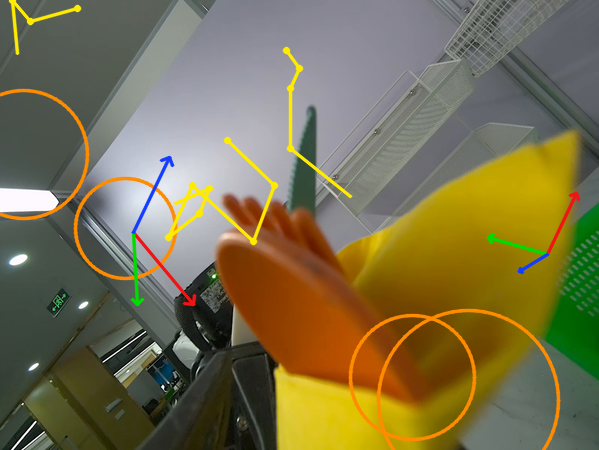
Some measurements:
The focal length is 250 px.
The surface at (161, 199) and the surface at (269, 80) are 43.0 cm apart.
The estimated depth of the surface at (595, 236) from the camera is 33.0 cm.
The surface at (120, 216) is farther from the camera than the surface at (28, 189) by 13.3 cm.
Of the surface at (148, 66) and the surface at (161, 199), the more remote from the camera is the surface at (148, 66).
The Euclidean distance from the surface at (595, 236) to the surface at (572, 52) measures 39.5 cm.
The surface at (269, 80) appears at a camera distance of 64.7 cm.
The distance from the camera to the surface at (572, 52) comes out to 48.9 cm.
